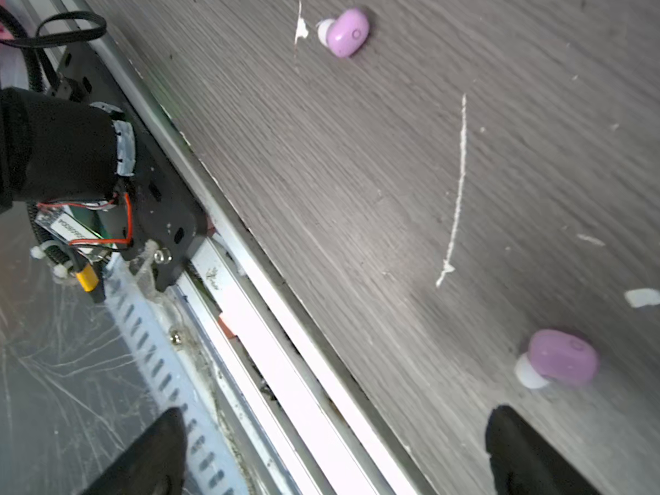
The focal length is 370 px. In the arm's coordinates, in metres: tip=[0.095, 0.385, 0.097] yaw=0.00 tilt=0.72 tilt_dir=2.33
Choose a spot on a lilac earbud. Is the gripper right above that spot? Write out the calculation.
Lilac earbud: pixel (343, 35)
Going straight down, the gripper lands at: (433, 338)
Offset right in the image: about -0.038 m
Offset up in the image: about 0.132 m
Image right, in the arm's axes = (cos(yaw), sin(yaw)) = (cos(0.00), sin(0.00)) = (1.000, 0.000)
Image up, in the arm's axes = (-sin(yaw), cos(yaw)) = (0.000, 1.000)
Move = offset right * image right + offset up * image up = -0.038 * (1.000, 0.000) + 0.132 * (0.000, 1.000) = (-0.038, 0.132) m
Goal = tip + move = (0.095, 0.385) + (-0.038, 0.132) = (0.057, 0.517) m
Distance to move = sqrt((-0.038)^2 + 0.132^2) = 0.137 m
Lined up (within 0.02 m)? 0.137 >= 0.02, so no
